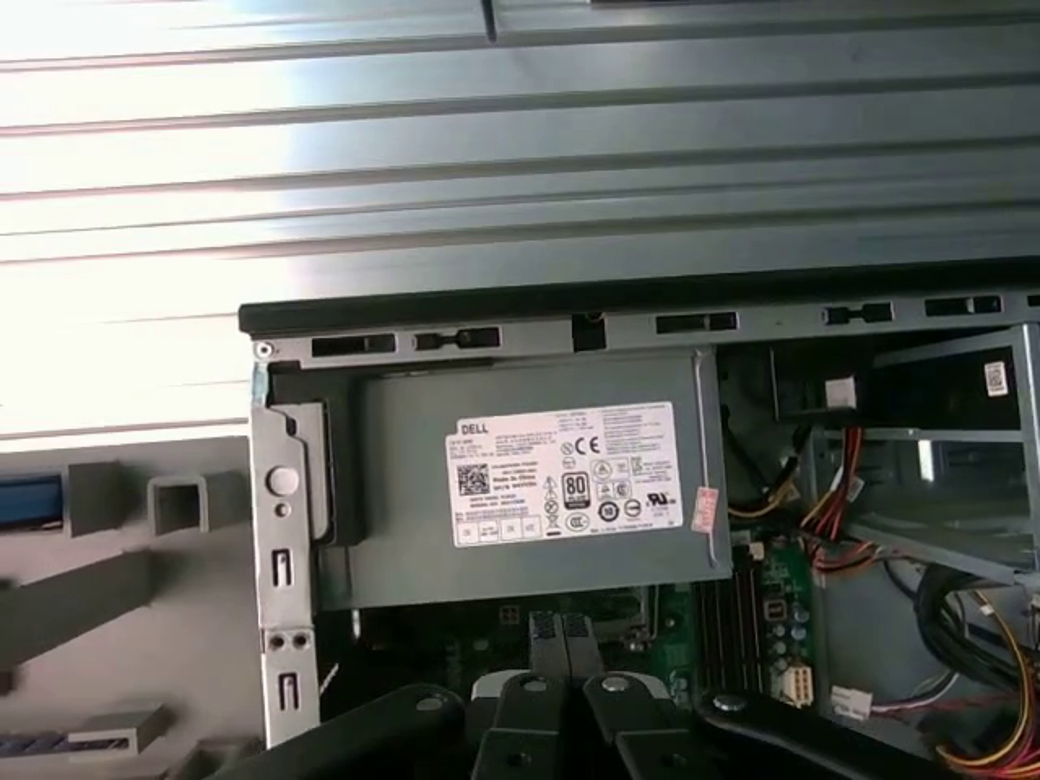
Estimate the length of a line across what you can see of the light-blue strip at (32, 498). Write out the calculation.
Actual span: about 2.4 cm
Edges: (32, 478), (32, 528)
Apparent span = 528 - 478 = 50 px
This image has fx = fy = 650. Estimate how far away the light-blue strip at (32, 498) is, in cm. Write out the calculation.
Distance from the camera = focal length * actual span / apparent span = 650 * 2.4 / 50 = 31.2 cm
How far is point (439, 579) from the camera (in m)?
0.21
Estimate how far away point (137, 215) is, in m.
0.37
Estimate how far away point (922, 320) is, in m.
0.21
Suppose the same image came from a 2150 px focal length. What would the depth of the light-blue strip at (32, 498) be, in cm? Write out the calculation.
Distance from the camera = focal length * actual span / apparent span = 2150 * 2.4 / 50 = 103.2 cm
